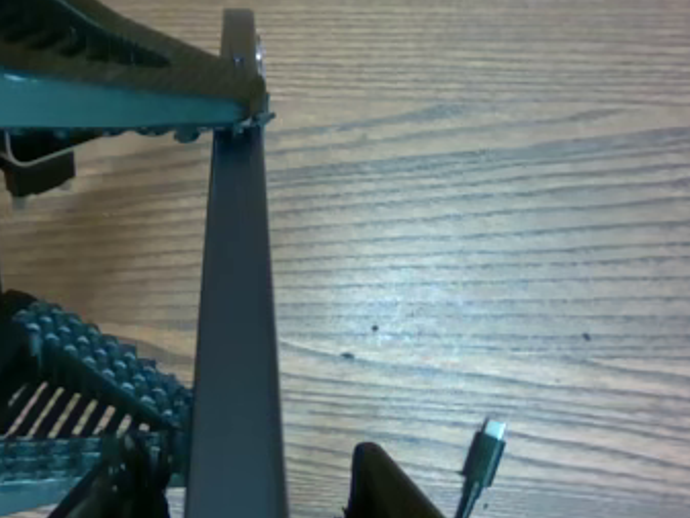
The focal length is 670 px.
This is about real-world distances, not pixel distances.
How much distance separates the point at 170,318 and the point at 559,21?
0.241m

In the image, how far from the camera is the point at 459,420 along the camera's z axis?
298 mm

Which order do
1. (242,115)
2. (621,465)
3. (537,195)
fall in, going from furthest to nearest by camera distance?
(537,195) → (621,465) → (242,115)

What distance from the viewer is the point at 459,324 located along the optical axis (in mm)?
307

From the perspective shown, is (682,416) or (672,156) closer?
(682,416)

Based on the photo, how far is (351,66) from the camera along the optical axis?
33.5 centimetres

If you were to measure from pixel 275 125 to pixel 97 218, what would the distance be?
0.328 ft

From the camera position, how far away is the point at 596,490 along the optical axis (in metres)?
0.292

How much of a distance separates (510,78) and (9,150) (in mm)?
244

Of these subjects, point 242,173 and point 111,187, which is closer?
point 242,173

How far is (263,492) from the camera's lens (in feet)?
0.211

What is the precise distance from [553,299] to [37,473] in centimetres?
23.7

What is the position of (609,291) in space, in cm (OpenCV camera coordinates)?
(11.5, 1.4, 31.0)

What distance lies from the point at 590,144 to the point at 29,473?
28.2 cm

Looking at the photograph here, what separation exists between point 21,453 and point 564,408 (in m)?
0.231

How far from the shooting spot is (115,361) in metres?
0.165

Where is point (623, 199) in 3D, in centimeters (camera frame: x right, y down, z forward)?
(12.5, -2.8, 32.0)

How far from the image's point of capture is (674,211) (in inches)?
12.54

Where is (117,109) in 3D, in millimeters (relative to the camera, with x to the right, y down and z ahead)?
(-31, -21, 88)

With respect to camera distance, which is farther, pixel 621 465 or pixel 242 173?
pixel 621 465

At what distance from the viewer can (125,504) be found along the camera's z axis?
0.074 m

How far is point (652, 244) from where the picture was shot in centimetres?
31.5

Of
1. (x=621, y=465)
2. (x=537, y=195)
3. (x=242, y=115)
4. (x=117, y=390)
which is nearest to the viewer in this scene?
(x=242, y=115)
